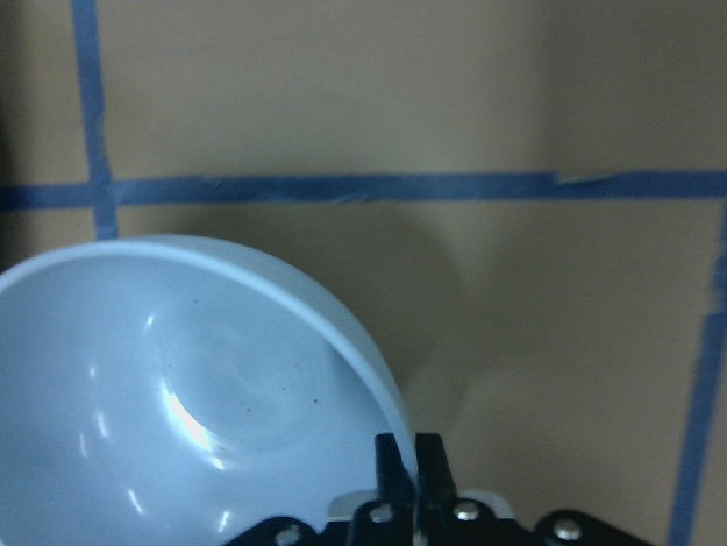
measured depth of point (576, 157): 7.6 inches
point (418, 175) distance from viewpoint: 7.9 inches
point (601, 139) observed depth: 7.5 inches
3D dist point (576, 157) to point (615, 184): 0.7 inches
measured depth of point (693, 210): 7.6 inches
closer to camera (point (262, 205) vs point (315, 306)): point (315, 306)
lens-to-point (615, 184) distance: 7.6 inches
